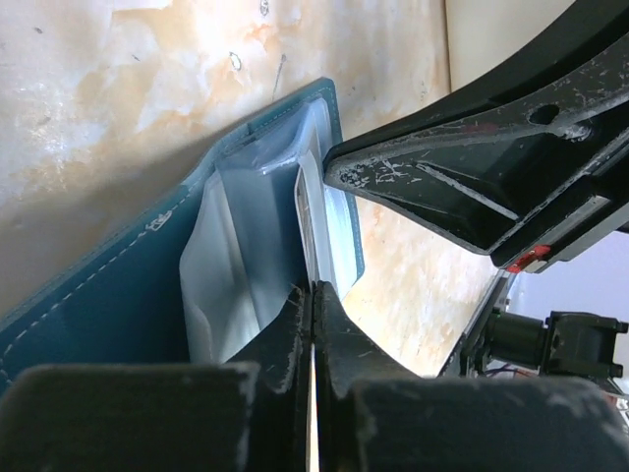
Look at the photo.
Prompt: What's the distance from my viewpoint to pixel (405, 275) (mm)? Leave out the unit.
Response: 295

Prompt: How far is it from pixel (464, 190) over to pixel (405, 275) (mm)? Leave out the unit.
Response: 135

Prompt: Pixel (120, 184) — depth (mm)? Leave out the unit.
Response: 111

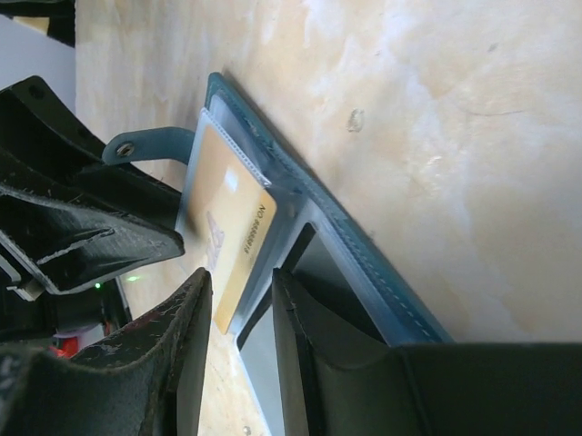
Prompt: What's the distance from my viewpoint to pixel (393, 283) (mm)? Leave out the unit.
Response: 116

Prompt: How far is it from pixel (560, 242) over to pixel (265, 188) (mm)? Leave out the unit.
Response: 85

Prompt: Pixel (560, 242) — depth (mm)? Leave out the unit.
Response: 84

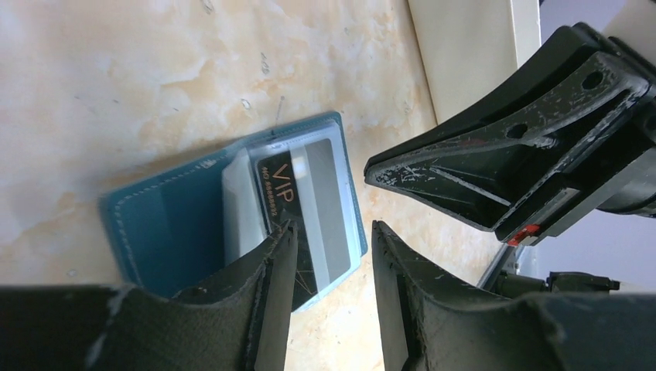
Prompt: What's the distance from my viewpoint to pixel (470, 60) (mm)? Leave out the unit.
Response: 280

Prompt: How far is it from pixel (619, 188) over to pixel (393, 258) (mm)? Leave out the unit.
Response: 126

Prompt: Pixel (393, 258) — depth (mm)? Leave out the unit.
Response: 99

